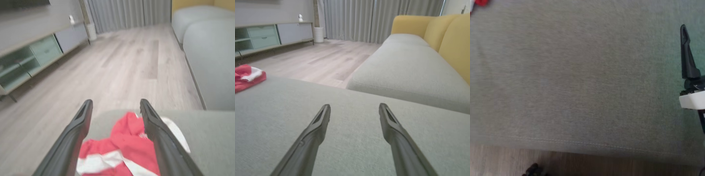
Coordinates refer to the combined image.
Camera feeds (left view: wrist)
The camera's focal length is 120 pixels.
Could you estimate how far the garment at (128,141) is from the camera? Roughly 23 cm from the viewpoint.
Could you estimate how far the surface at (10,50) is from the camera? Roughly 123 cm from the viewpoint.
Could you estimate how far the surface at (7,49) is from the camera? Roughly 128 cm from the viewpoint.
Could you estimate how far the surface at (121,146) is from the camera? Roughly 22 cm from the viewpoint.
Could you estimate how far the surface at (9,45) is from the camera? Roughly 151 cm from the viewpoint.
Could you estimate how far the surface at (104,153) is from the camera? Roughly 23 cm from the viewpoint.
